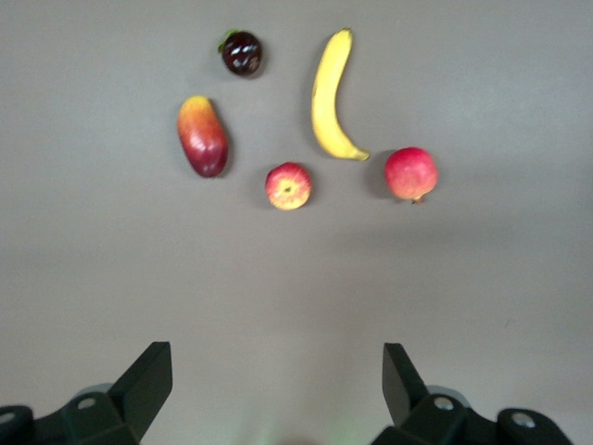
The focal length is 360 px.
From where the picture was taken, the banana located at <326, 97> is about 20.7 inches away.
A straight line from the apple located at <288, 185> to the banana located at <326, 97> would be 5.5 inches long.
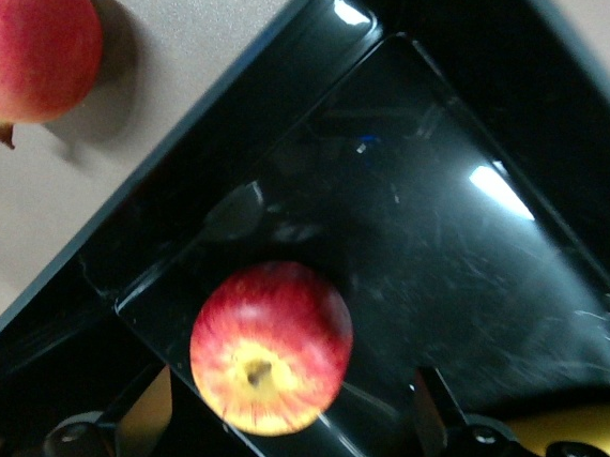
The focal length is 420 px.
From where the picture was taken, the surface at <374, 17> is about 6.9 inches away.
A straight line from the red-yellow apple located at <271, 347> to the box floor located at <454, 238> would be 4.2 inches long.
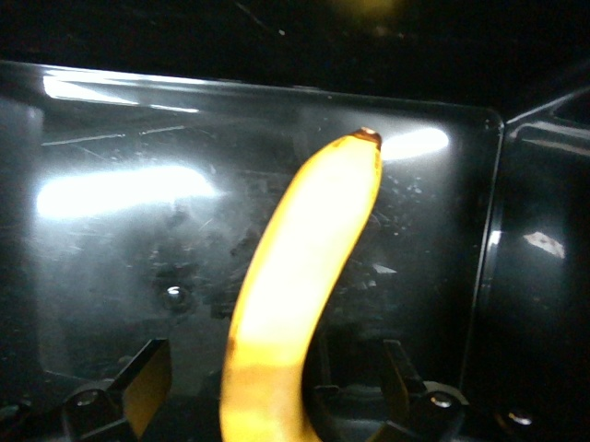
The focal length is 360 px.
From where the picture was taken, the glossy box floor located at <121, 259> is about 7.2 inches away.
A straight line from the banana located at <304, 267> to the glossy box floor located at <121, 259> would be 4.1 inches long.
